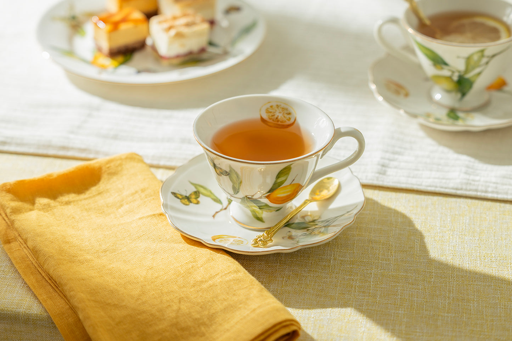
The longest measurement of the scalloped porcelain saucer at column 238, row 238 is around 139 millimetres.
Measured across, the white porcelain teacup at column 269, row 177 comes to 109 millimetres.
In this image, the depth of the cheesecake square at column 179, row 35 is roughly 713 millimetres.
The camera sees the gold teaspoon at column 314, row 195 at a depth of 523 millimetres.
The cheesecake square at column 179, row 35 measures 50 millimetres across.
